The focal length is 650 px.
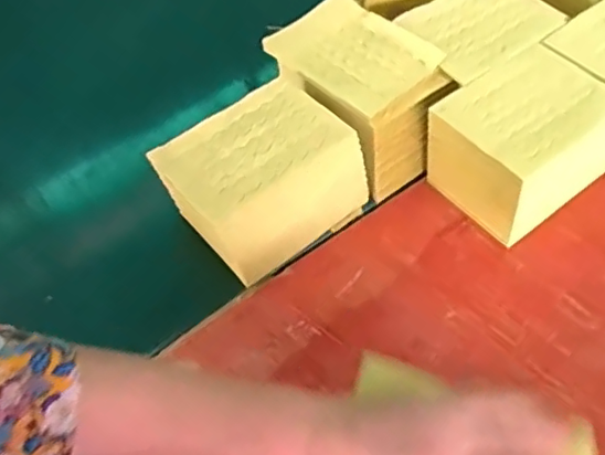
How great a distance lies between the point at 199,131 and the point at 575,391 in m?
0.406

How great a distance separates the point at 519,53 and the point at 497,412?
1.290 feet

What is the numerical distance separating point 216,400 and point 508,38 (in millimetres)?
496

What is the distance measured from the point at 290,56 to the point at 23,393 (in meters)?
0.442

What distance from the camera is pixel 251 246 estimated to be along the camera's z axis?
23.35 inches

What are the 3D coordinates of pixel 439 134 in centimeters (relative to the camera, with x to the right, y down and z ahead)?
(13.1, -8.9, 60.7)

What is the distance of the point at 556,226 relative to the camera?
2.127 ft

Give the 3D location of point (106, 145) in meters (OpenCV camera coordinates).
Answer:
(-0.665, -0.282, 2.204)

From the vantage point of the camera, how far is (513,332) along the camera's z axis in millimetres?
584

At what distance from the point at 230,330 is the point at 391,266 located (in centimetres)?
16.7

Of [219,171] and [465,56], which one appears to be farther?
[465,56]

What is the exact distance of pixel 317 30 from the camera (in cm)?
68.1

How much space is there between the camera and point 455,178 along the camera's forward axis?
0.626 meters

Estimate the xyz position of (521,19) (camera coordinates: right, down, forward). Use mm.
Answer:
(237, -225, 682)

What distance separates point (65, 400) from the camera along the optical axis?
1.163 ft

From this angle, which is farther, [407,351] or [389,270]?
[389,270]

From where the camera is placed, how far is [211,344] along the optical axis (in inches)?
23.50

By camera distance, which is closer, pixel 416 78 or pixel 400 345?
pixel 400 345

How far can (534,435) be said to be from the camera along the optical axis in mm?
414

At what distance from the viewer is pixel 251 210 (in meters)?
0.564

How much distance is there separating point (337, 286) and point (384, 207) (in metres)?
0.110
